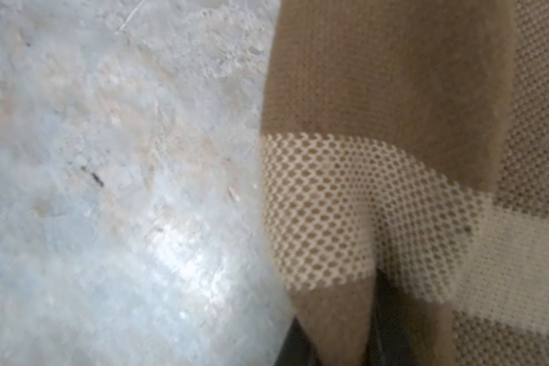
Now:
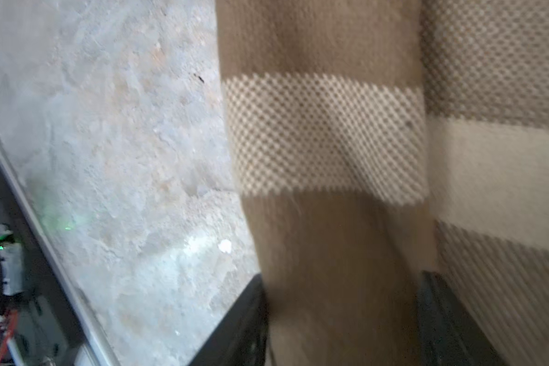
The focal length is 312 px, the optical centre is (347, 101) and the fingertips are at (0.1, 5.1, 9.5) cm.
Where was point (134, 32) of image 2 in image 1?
out of view
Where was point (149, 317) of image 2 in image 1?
out of view
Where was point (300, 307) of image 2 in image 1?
out of view
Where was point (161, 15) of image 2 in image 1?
[18, 42]
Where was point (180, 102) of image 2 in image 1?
[32, 210]
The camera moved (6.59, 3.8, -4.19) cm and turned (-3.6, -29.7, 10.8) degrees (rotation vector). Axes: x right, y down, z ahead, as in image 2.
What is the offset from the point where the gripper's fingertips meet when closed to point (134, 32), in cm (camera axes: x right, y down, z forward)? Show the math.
Same point in image 1: out of view, so can't triangulate
Depth ~ 20.5 cm
Right of the camera ~ -14.0 cm
Down from the camera ~ -4.3 cm
Offset = (right, down, depth) - fingertips = (-14.0, -4.3, 20.5) - (0.1, 5.1, 9.5) = (-14.1, -9.4, 11.0) cm
Between the fingers? no
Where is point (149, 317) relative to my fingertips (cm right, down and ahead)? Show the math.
Same point in image 1: out of view, so can't triangulate
Depth ~ 19.7 cm
Right of the camera ~ -12.5 cm
Down from the camera ~ 12.7 cm
Offset = (right, down, depth) - fingertips = (-12.5, 12.7, 19.7) - (0.1, 5.1, 9.5) = (-12.6, 7.6, 10.2) cm
Between the fingers? no
